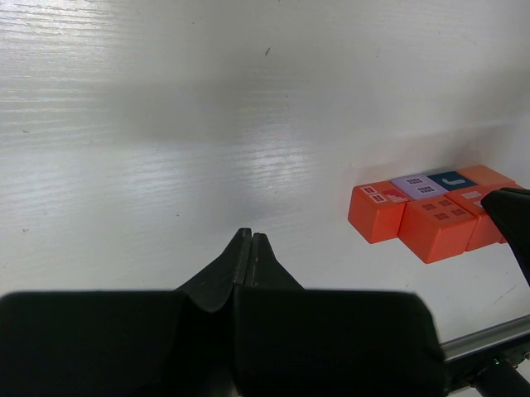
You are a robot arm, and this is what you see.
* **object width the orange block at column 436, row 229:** 4.3 centimeters
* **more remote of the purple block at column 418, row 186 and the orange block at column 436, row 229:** the purple block
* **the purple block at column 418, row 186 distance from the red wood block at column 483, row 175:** 6.1 centimeters
